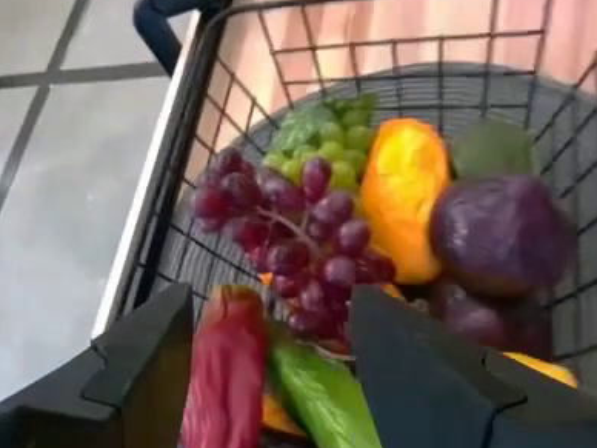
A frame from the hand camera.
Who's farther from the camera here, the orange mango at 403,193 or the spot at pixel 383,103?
The spot at pixel 383,103.
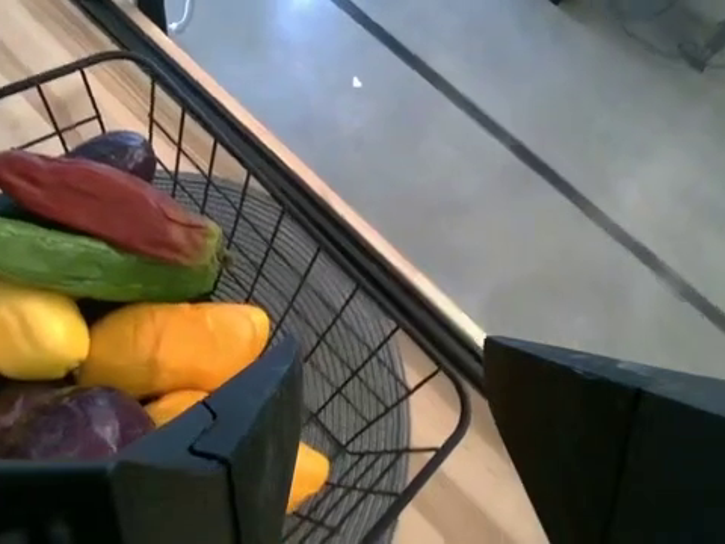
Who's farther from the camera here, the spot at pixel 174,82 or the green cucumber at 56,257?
The spot at pixel 174,82.
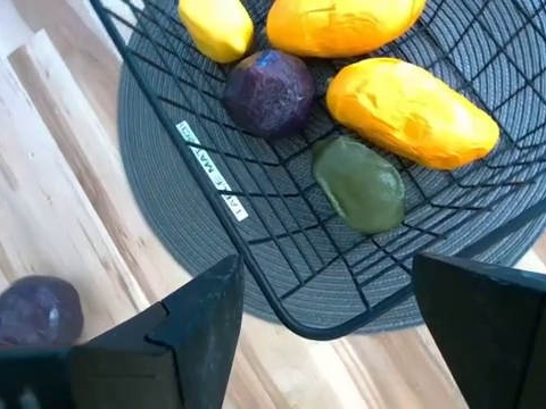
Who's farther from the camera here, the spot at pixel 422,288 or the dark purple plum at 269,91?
The dark purple plum at 269,91.
